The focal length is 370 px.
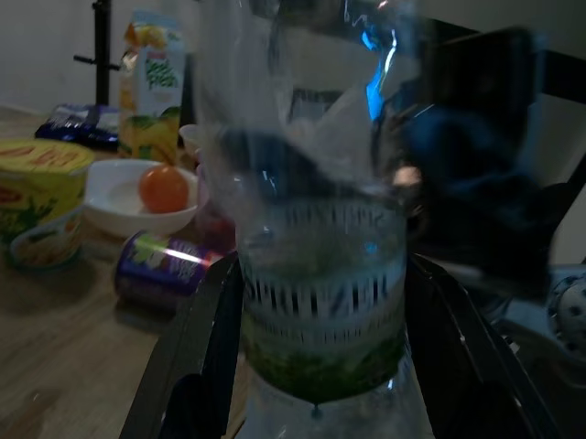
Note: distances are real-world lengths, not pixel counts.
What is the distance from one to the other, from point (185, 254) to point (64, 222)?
12.3 centimetres

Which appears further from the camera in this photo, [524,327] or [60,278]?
[60,278]

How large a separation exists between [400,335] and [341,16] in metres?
0.07

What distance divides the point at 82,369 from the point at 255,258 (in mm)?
265

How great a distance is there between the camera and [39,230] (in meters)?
0.34

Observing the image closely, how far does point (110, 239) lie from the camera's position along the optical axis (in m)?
0.43

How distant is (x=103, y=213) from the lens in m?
0.39

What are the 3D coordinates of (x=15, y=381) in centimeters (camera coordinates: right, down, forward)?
(-19.4, 11.4, 25.8)

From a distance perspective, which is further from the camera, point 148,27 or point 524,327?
point 148,27

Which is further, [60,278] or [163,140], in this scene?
[163,140]

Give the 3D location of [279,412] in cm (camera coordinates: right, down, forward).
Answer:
(-0.4, 4.6, 8.7)

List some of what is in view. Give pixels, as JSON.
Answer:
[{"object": "clear plastic bottle", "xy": [320, 301]}]

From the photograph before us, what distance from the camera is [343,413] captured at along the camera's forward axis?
84 millimetres

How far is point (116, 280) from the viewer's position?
32.6 centimetres

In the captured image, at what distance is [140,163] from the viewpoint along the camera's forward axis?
0.52 meters

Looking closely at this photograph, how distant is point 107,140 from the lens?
25.78 inches

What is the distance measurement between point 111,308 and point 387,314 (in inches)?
12.73

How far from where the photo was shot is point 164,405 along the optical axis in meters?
0.06
